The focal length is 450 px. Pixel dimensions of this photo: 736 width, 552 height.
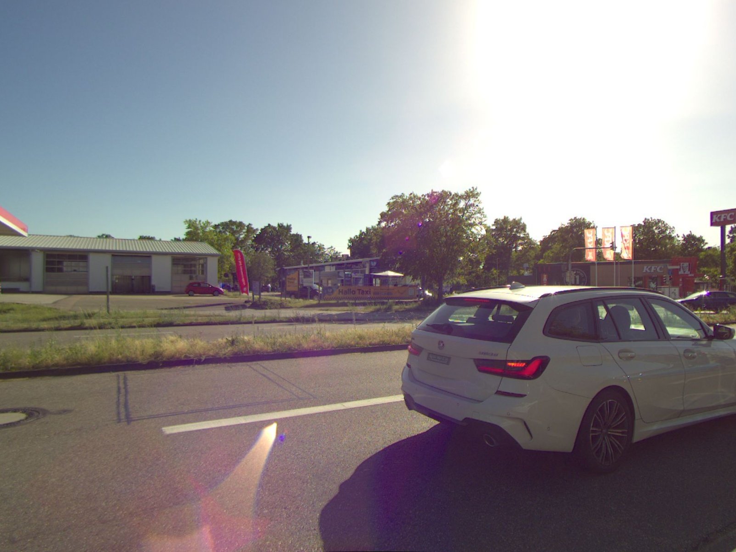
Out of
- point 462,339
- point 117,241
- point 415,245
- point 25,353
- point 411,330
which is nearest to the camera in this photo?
point 462,339

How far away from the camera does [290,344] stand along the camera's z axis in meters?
9.15

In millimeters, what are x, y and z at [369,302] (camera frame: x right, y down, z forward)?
(103, 1809, 31723)

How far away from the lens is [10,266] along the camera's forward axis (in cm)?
4619

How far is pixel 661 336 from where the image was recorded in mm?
4154

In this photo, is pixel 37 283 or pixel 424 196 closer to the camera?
pixel 424 196

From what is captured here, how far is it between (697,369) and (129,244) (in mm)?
57553

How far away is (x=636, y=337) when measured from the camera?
3.91 m

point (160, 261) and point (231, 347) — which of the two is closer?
point (231, 347)

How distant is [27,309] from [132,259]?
31546 mm

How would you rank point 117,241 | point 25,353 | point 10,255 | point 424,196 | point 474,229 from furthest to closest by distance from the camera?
point 117,241
point 10,255
point 424,196
point 474,229
point 25,353

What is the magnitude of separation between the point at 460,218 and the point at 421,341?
31981 millimetres

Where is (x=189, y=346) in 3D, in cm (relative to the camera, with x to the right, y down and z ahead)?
(-323, 123, 830)

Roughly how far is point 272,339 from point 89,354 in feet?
10.2

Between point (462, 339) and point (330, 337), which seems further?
point (330, 337)

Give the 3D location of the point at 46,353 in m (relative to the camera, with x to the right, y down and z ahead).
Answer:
(-5.06, 1.17, 7.27)

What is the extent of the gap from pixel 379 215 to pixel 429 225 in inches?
140

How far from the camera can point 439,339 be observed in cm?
373

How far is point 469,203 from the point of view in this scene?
1233 inches

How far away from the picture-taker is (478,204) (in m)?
32.7

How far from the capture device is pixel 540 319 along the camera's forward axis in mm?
3594

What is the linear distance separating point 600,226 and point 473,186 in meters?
32.0

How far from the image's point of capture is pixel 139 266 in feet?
170
